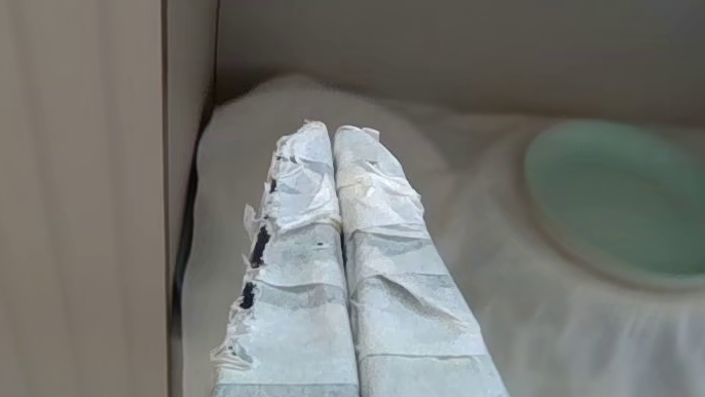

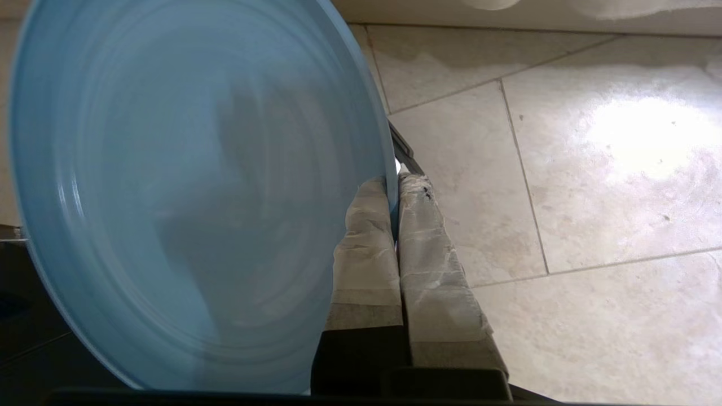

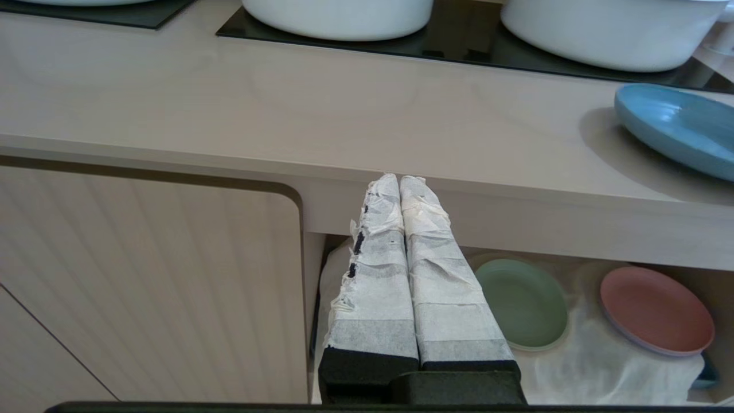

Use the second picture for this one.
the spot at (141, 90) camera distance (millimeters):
168
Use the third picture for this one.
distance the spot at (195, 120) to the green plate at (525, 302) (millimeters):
701
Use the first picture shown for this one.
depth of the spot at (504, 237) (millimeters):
617
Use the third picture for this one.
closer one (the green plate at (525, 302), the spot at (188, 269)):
spot at (188, 269)
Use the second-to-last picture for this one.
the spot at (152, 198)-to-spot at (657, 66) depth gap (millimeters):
325
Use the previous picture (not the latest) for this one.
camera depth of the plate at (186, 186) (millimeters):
180
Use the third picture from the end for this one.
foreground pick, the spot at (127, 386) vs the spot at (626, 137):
spot at (127, 386)
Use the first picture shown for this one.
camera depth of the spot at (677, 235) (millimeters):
647
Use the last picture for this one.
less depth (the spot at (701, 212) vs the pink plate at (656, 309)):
spot at (701, 212)
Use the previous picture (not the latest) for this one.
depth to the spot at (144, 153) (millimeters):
178
